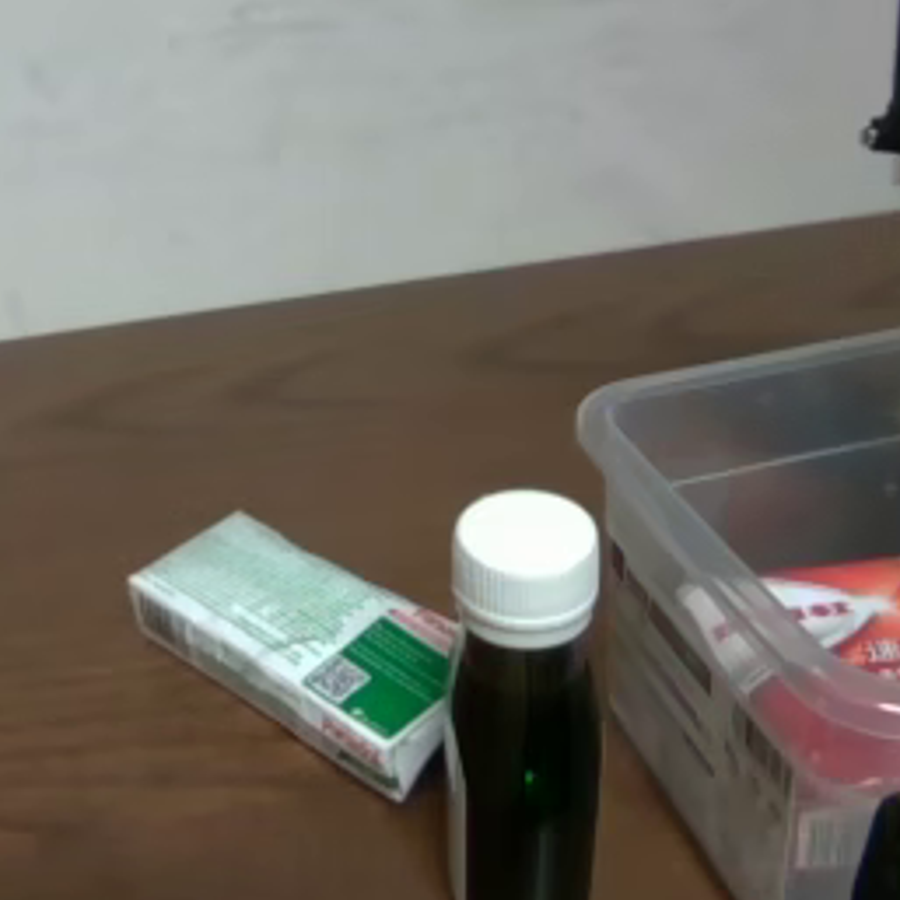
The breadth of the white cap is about 0.028 m.
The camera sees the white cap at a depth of 0.230 m.
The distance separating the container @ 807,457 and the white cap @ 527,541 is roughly 0.146 m.
